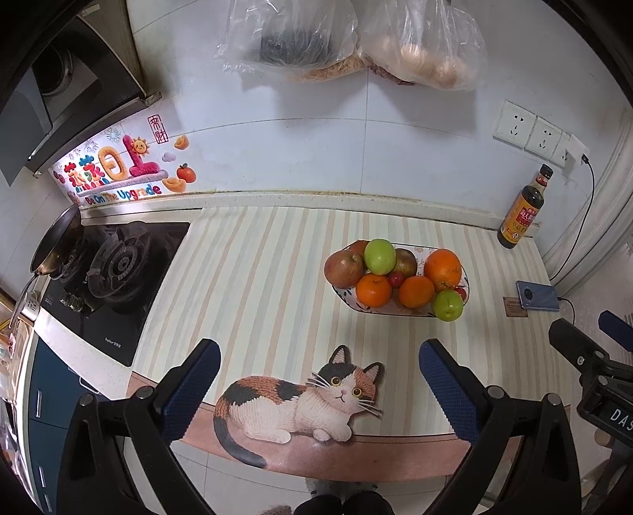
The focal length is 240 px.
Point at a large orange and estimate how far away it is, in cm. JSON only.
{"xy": [442, 267], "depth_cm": 38.9}
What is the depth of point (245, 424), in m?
0.33
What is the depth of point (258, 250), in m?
0.52
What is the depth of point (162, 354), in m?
0.39
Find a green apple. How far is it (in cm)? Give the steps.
Position in the image: (379, 256)
Opposite edges: (377, 275), (382, 239)
Span in the image = sqrt((382 - 377)^2 + (275 - 239)^2) = 36 px
True span: about 6.1 cm
Distance = focal length * true span / span in the image = 240 * 6.1 / 36 = 40.7 cm
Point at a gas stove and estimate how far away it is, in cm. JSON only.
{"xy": [122, 260], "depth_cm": 51.0}
